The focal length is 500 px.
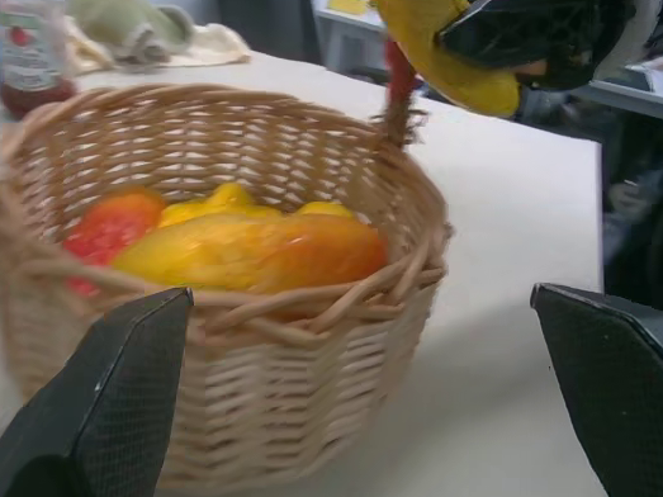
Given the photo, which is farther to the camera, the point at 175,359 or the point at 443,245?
the point at 443,245

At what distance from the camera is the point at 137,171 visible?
0.956 ft

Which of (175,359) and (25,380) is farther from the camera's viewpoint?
(25,380)

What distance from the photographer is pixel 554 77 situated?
0.217 metres

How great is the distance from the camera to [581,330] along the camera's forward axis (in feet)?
0.283

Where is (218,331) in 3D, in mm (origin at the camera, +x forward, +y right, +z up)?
(153, -35, -26)

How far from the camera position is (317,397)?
7.06 inches

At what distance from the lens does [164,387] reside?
0.267 feet

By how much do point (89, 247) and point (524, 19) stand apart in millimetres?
218

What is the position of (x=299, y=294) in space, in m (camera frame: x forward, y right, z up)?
(0.157, -0.010, -0.015)

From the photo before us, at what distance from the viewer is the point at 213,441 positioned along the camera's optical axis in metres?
0.173

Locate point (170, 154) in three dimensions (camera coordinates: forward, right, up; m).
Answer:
(0.303, -0.098, 0.058)

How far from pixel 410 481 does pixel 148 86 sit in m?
0.235

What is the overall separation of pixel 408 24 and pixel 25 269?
0.538 feet

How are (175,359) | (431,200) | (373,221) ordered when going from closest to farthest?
(175,359) → (431,200) → (373,221)

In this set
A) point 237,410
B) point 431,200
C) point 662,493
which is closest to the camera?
point 662,493

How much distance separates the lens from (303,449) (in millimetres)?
192

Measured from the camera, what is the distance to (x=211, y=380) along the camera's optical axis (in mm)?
159

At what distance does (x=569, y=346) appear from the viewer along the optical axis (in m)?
0.090

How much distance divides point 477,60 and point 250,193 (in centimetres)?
16.6

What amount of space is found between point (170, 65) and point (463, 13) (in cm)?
61.8

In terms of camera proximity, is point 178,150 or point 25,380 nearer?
point 25,380

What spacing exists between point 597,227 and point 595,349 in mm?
458
